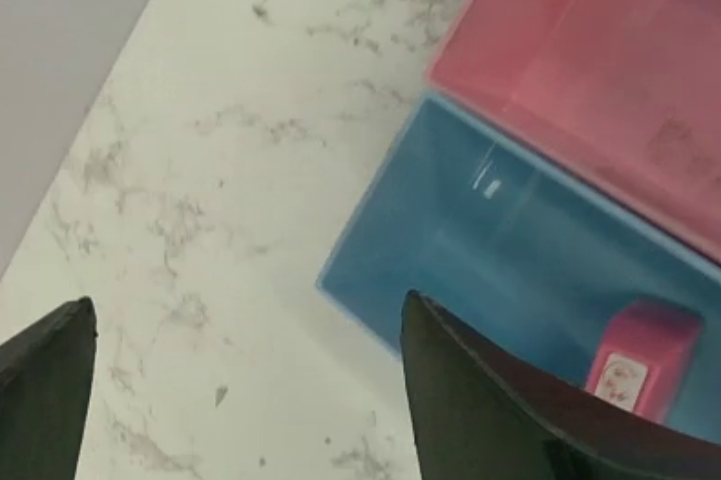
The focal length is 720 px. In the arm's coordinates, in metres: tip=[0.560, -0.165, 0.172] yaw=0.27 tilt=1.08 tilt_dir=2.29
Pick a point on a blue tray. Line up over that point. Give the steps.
Blue tray: at (473, 221)
Spot straight below the gripper: (507, 284)
Gap right in the picture ≈ -0.012 m
Gap up in the picture ≈ 0.024 m
Picture right, in the arm's axes = (cos(yaw), sin(yaw)) = (cos(0.27), sin(0.27)) = (0.964, 0.267)
Picture up, in the arm's axes = (-sin(yaw), cos(yaw)) = (-0.267, 0.964)
Move = gap right × picture right + gap up × picture up = -0.012 × (0.964, 0.267) + 0.024 × (-0.267, 0.964) = (-0.018, 0.020) m
Goal = tip + move = (0.560, -0.165) + (-0.018, 0.020) = (0.542, -0.145) m
Length of the move = √((-0.018)² + 0.020²) = 0.027 m
Already lined up (within 0.02 m)? 0.027 ≥ 0.02, so no
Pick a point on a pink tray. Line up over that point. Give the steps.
Pink tray: at (643, 28)
Spot straight below the gripper: (507, 284)
Gap right in the picture ≈ 0.049 m
Gap up in the picture ≈ 0.087 m
Picture right, in the arm's axes = (cos(yaw), sin(yaw)) = (cos(0.27), sin(0.27)) = (0.964, 0.267)
Picture up, in the arm's axes = (-sin(yaw), cos(yaw)) = (-0.267, 0.964)
Move = gap right × picture right + gap up × picture up = 0.049 × (0.964, 0.267) + 0.087 × (-0.267, 0.964) = (0.024, 0.097) m
Goal = tip + move = (0.560, -0.165) + (0.024, 0.097) = (0.584, -0.068) m
Length of the move = √(0.024² + 0.097²) = 0.100 m
Already lined up (within 0.02 m)? 0.100 ≥ 0.02, so no
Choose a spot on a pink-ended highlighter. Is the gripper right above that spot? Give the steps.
Pink-ended highlighter: at (648, 344)
Spot straight below the gripper: (507, 284)
Gap right in the picture ≈ 0.055 m
Gap up in the picture ≈ -0.014 m
Picture right, in the arm's axes = (cos(yaw), sin(yaw)) = (cos(0.27), sin(0.27)) = (0.964, 0.267)
Picture up, in the arm's axes = (-sin(yaw), cos(yaw)) = (-0.267, 0.964)
Move = gap right × picture right + gap up × picture up = 0.055 × (0.964, 0.267) + (-0.014) × (-0.267, 0.964) = (0.057, 0.001) m
Goal = tip + move = (0.560, -0.165) + (0.057, 0.001) = (0.617, -0.164) m
Length of the move = √(0.057² + 0.001²) = 0.057 m
Lined up (within 0.02 m)? 0.057 ≥ 0.02, so no
